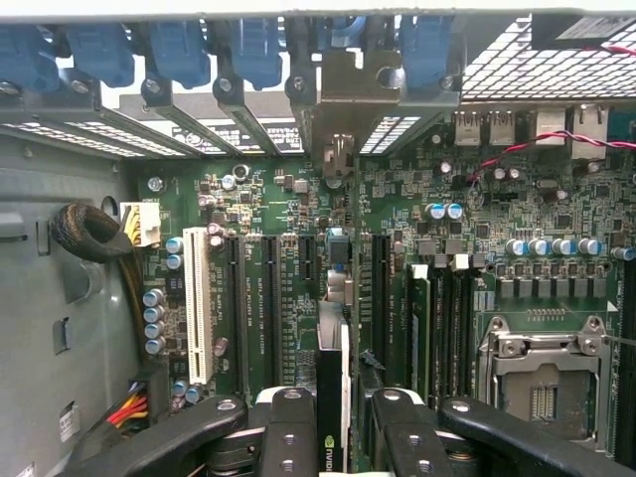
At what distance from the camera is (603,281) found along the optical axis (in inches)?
8.64

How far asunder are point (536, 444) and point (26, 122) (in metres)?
0.16

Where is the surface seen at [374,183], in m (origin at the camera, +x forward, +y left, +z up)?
(0.218, -0.032, 0.033)

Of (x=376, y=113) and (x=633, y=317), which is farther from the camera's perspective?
(x=633, y=317)

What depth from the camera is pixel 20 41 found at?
94 millimetres

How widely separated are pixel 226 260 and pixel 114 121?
10.6 centimetres

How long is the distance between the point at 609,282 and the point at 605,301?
1.1 centimetres

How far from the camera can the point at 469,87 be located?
16.2cm

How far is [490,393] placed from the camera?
224mm

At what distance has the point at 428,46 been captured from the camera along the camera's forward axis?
9.4 centimetres

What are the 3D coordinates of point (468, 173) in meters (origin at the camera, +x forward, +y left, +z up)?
(0.214, -0.083, 0.038)

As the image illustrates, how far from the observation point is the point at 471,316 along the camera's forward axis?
0.22 metres

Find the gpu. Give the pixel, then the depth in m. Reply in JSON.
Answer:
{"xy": [329, 388], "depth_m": 0.116}

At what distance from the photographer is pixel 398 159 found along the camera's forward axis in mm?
216

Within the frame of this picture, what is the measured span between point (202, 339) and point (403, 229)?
0.13 meters

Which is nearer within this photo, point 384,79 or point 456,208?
point 384,79

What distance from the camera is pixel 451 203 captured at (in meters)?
0.21

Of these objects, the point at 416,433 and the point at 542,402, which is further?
the point at 542,402

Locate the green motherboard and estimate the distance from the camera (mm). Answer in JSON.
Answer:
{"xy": [268, 267], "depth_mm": 219}
